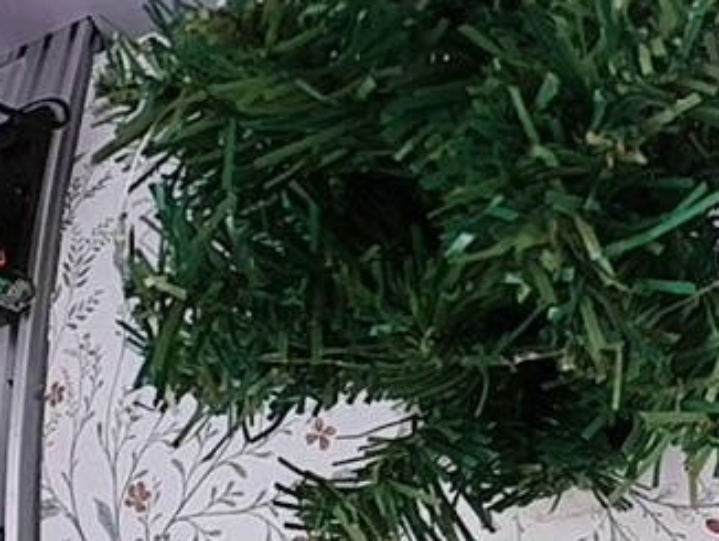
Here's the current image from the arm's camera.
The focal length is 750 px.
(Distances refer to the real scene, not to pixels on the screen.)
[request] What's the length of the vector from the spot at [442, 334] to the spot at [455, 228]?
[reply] 2.1 cm
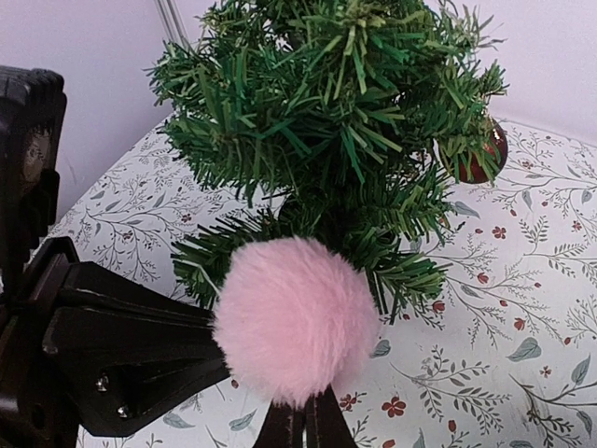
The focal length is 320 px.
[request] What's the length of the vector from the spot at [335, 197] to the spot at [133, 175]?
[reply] 45.5 cm
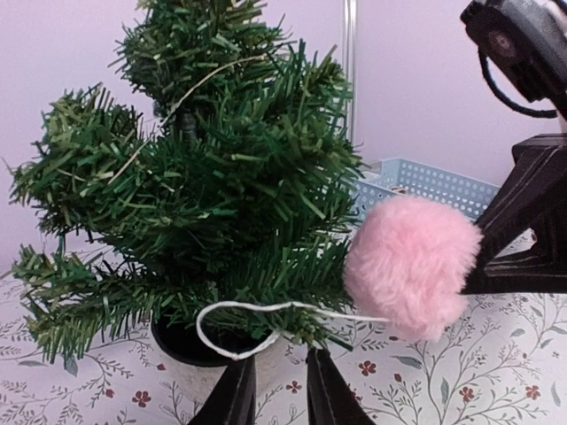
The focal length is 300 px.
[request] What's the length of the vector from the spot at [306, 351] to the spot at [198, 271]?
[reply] 15.3 cm
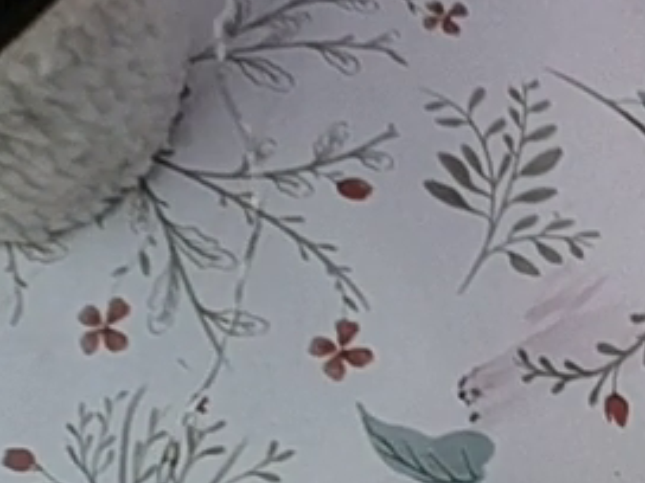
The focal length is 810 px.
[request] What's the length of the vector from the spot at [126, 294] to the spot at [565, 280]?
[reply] 9.7 cm
